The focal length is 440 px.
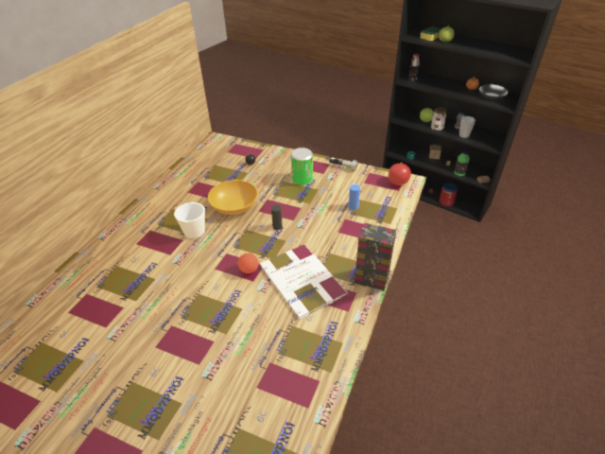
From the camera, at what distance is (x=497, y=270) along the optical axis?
2363mm

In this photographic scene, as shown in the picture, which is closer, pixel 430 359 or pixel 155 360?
pixel 155 360

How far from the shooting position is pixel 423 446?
1693 millimetres

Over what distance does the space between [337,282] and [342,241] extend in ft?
0.559

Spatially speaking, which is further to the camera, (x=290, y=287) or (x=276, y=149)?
(x=276, y=149)

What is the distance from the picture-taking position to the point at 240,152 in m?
1.694

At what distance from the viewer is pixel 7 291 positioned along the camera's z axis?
112.5 centimetres

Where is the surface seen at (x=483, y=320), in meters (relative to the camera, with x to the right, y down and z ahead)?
(0.874, 0.449, 2.124)

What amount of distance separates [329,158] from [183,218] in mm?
603

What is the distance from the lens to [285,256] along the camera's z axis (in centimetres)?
126.1

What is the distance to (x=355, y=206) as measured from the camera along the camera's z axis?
4.654ft

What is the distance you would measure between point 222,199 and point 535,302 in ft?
5.492

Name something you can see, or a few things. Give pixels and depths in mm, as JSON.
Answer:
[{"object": "cylinder", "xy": [354, 197], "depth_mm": 1392}, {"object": "book", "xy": [302, 281], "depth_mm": 1191}, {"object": "cup", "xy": [191, 214], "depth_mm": 1359}, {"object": "ball", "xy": [248, 263], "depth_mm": 1192}]

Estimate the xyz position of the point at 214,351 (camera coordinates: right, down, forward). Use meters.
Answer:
(-0.210, 0.296, 1.046)

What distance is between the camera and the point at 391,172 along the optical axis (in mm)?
1488

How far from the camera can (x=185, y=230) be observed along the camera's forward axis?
1.311m

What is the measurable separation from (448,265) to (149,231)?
1644 mm

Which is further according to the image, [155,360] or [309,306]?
[309,306]
